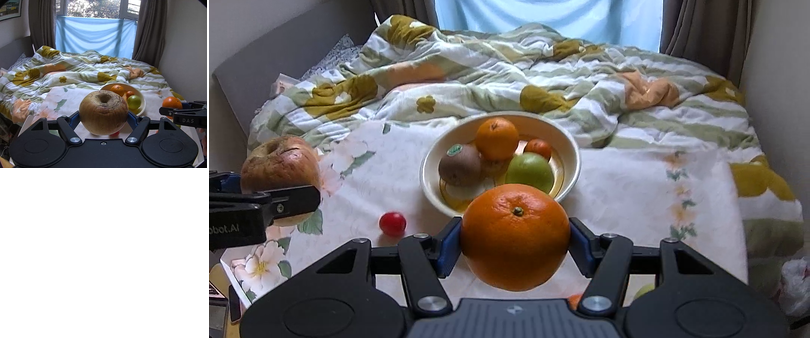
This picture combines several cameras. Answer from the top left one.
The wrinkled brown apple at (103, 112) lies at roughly 11 cm from the camera.
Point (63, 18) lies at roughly 111 cm from the camera.
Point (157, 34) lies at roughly 109 cm from the camera.
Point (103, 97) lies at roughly 13 cm from the camera.
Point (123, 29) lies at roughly 126 cm from the camera.
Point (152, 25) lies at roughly 100 cm from the camera.
